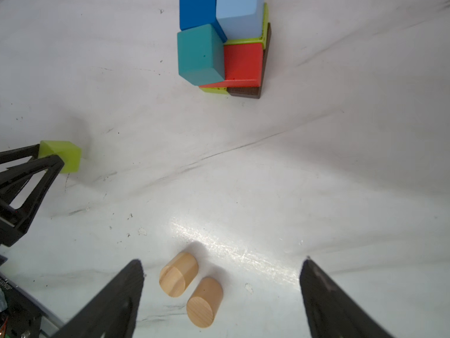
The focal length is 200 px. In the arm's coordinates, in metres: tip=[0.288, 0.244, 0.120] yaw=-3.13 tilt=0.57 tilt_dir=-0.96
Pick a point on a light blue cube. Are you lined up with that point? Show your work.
Light blue cube: at (239, 6)
Going straight down, the gripper lands at: (255, 211)
Gap right in the image ~ 0.000 m
Gap up in the image ~ 0.147 m
Image right, in the arm's axes = (cos(yaw), sin(yaw)) = (cos(-3.13), sin(-3.13)) = (-1.000, -0.012)
Image up, in the arm's axes = (-sin(yaw), cos(yaw)) = (0.012, -1.000)
Move = gap right * image right + gap up * image up = 0.000 * (-1.000, -0.012) + 0.147 * (0.012, -1.000) = (0.002, -0.147) m
New position = tip + move = (0.288, 0.244) + (0.002, -0.147) = (0.290, 0.097) m
Distance to move = sqrt(0.002**2 + (-0.147)**2) = 0.147 m
Lined up (within 0.02 m)? 0.147 >= 0.02, so no
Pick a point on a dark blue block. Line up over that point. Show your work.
Dark blue block: at (192, 19)
Going straight down, the gripper lands at: (255, 211)
Gap right in the image ~ -0.036 m
Gap up in the image ~ 0.146 m
Image right, in the arm's axes = (cos(yaw), sin(yaw)) = (cos(-3.13), sin(-3.13)) = (-1.000, -0.012)
Image up, in the arm's axes = (-sin(yaw), cos(yaw)) = (0.012, -1.000)
Move = gap right * image right + gap up * image up = -0.036 * (-1.000, -0.012) + 0.146 * (0.012, -1.000) = (0.038, -0.146) m
New position = tip + move = (0.288, 0.244) + (0.038, -0.146) = (0.326, 0.098) m
Distance to move = sqrt(0.038**2 + (-0.146)**2) = 0.151 m
Lined up before moving (within 0.02 m)? 0.151 >= 0.02, so no
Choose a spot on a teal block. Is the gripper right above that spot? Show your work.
Teal block: at (200, 44)
Going straight down, the gripper lands at: (255, 211)
Gap right in the image ~ -0.030 m
Gap up in the image ~ 0.128 m
Image right, in the arm's axes = (cos(yaw), sin(yaw)) = (cos(-3.13), sin(-3.13)) = (-1.000, -0.012)
Image up, in the arm's axes = (-sin(yaw), cos(yaw)) = (0.012, -1.000)
Move = gap right * image right + gap up * image up = -0.030 * (-1.000, -0.012) + 0.128 * (0.012, -1.000) = (0.032, -0.128) m
New position = tip + move = (0.288, 0.244) + (0.032, -0.128) = (0.320, 0.116) m
Distance to move = sqrt(0.032**2 + (-0.128)**2) = 0.132 m
Lined up (within 0.02 m)? 0.132 >= 0.02, so no
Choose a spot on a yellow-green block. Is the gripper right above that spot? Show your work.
Yellow-green block: at (63, 148)
Going straight down, the gripper lands at: (255, 211)
Gap right in the image ~ -0.223 m
Gap up in the image ~ 0.061 m
Image right, in the arm's axes = (cos(yaw), sin(yaw)) = (cos(-3.13), sin(-3.13)) = (-1.000, -0.012)
Image up, in the arm's axes = (-sin(yaw), cos(yaw)) = (0.012, -1.000)
Move = gap right * image right + gap up * image up = -0.223 * (-1.000, -0.012) + 0.061 * (0.012, -1.000) = (0.224, -0.058) m
New position = tip + move = (0.288, 0.244) + (0.224, -0.058) = (0.512, 0.186) m
Distance to move = sqrt(0.224**2 + (-0.058)**2) = 0.231 m
Lined up (within 0.02 m)? 0.231 >= 0.02, so no
